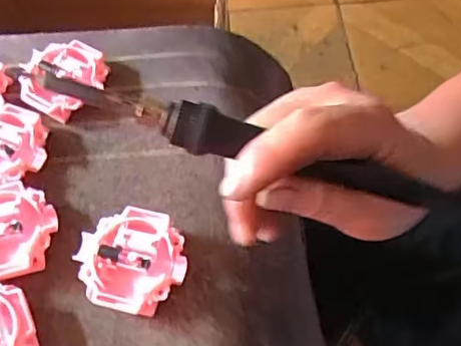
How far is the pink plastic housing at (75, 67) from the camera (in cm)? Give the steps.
Opposite edges: (17, 80), (105, 80)
Actual size: about 5.5 cm
Size in pixels = 105 - 17 = 88 px
Focal length: about 570 px
Distance from the camera = focal length * actual size / size in pixels = 570 * 5.5 / 88 = 35.6 cm
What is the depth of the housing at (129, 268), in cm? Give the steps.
Opposite edges: (72, 258), (187, 258)
Actual size: about 5.9 cm
Size in pixels = 187 - 72 = 115 px
Distance from the camera = focal length * actual size / size in pixels = 570 * 5.9 / 115 = 29.2 cm
